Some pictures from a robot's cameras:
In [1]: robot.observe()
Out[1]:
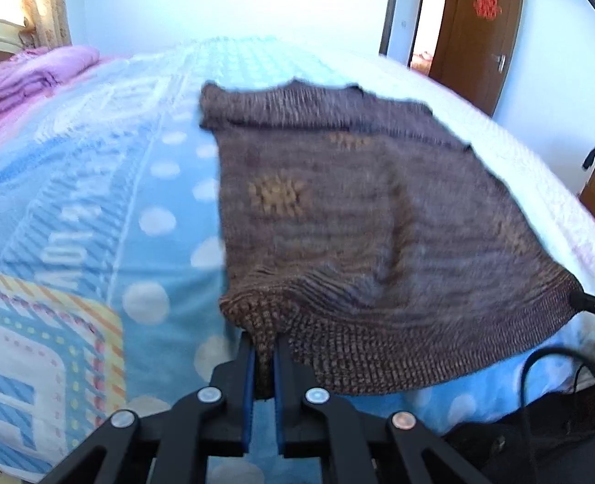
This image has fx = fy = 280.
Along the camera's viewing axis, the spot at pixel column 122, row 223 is 19.2 cm out.
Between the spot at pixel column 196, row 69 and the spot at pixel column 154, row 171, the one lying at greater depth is the spot at pixel column 196, row 69.
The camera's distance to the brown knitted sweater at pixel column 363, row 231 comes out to 21.7 cm.
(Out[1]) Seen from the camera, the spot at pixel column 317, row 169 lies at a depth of 27.2 cm.
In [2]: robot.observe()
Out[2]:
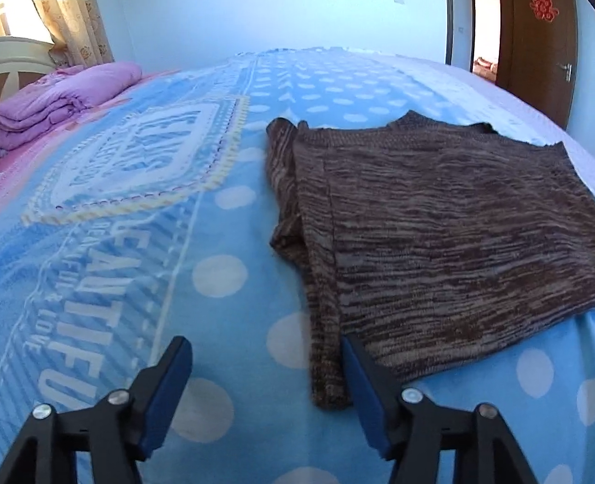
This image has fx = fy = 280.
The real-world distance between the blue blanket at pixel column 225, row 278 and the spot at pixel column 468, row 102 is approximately 58.1 cm.
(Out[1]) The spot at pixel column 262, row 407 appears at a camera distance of 12.9 cm.
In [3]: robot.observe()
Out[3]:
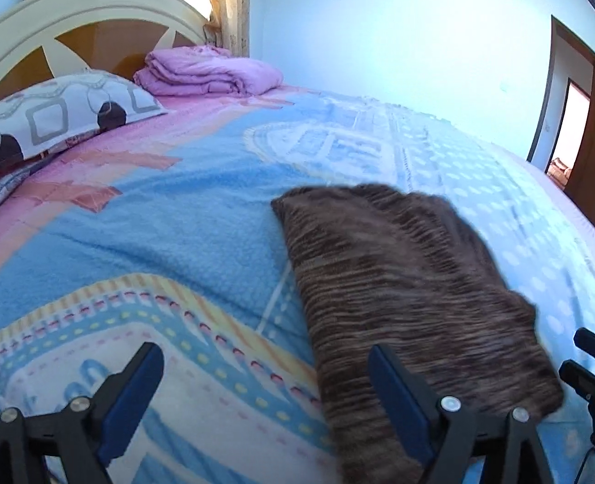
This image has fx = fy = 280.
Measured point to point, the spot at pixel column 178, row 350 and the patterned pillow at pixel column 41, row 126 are 47.6 cm apart.
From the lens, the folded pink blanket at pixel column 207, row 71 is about 81.2 cm away.
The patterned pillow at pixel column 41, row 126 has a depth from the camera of 29.9 cm.
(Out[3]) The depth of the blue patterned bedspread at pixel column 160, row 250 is 20.6 cm.
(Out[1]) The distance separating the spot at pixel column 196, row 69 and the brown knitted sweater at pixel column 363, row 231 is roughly 59.7 cm.
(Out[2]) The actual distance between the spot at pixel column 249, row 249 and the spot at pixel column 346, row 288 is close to 6.2 cm.
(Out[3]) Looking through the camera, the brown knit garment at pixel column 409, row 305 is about 16.6 cm away.
